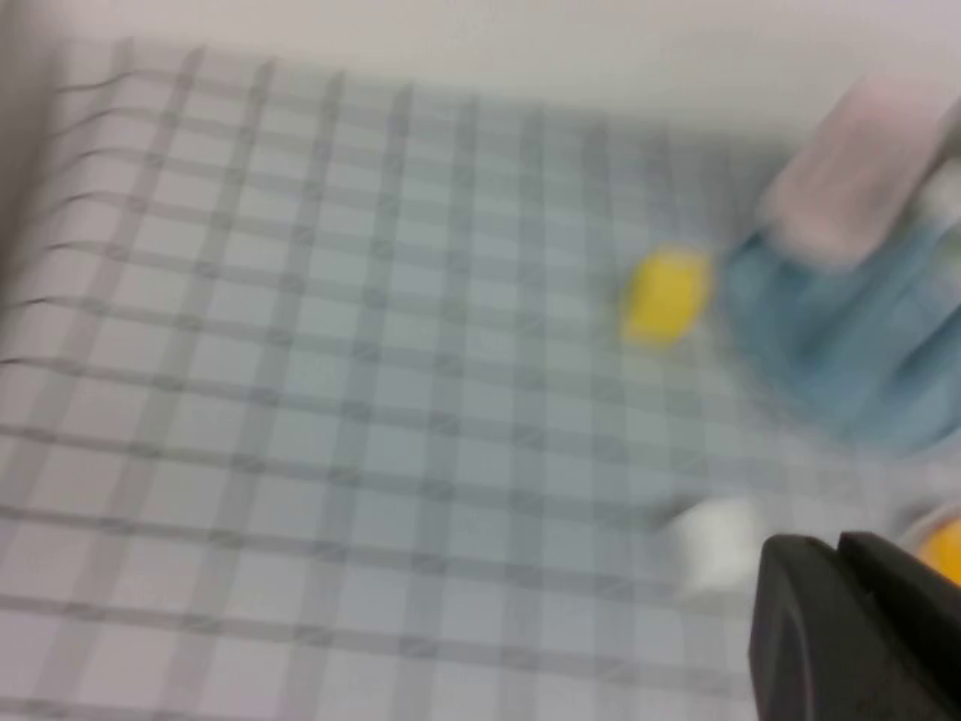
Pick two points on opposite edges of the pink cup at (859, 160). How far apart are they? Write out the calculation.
True size ~ 7.1 cm
Edges: (818, 127), (907, 200)
Size in the image = sqrt((907 - 818)**2 + (200 - 127)**2) = 115 px
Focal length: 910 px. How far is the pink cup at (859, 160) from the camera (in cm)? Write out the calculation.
Distance from the camera = focal length * true size / size in the image = 910 * 7.1 / 115 = 56.2 cm
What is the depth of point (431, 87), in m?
0.745
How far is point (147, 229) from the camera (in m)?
0.597
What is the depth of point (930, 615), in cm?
9.3
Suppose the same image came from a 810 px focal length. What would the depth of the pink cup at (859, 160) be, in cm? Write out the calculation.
Distance from the camera = focal length * true size / size in the image = 810 * 7.1 / 115 = 50.0 cm
